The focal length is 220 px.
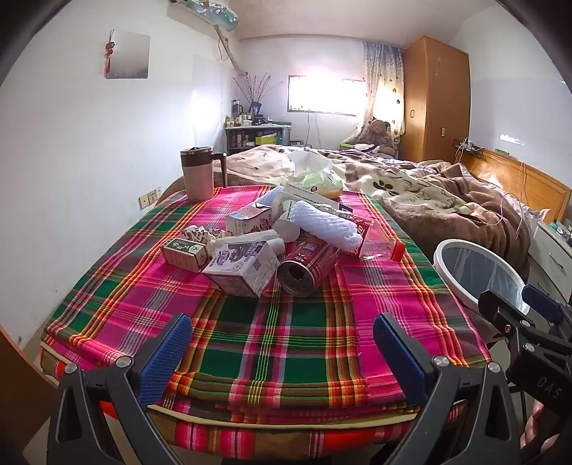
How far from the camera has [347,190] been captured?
788 mm

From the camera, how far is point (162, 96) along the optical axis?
1152 mm

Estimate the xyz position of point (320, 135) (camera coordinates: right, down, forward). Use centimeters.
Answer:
(46.2, -146.1, 249.1)

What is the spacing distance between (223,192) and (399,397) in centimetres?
57.4

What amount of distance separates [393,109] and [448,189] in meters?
1.73

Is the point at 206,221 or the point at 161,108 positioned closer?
the point at 206,221

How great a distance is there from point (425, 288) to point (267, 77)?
2981 mm

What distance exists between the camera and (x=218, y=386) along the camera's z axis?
144 millimetres

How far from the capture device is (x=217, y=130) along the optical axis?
2.05 m

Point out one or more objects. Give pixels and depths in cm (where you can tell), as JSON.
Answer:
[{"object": "small green-and-cream cardboard box", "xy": [185, 253], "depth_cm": 27.1}, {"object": "dented red metal can", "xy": [307, 265], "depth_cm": 22.7}, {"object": "tabletop", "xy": [292, 339], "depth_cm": 19.7}, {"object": "white foam net sleeve", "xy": [326, 223]}, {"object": "white-and-purple cardboard drink carton", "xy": [240, 269], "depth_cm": 20.5}]

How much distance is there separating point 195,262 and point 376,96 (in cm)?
281.6

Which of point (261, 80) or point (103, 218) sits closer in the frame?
point (103, 218)

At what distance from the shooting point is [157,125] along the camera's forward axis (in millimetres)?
1219

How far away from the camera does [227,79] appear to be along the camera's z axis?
6.329 ft

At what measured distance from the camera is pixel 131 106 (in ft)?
3.02

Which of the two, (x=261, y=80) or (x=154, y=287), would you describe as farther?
(x=261, y=80)

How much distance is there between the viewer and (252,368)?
6.68 inches

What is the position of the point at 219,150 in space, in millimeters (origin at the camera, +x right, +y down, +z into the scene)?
(-711, -1127, 2198)
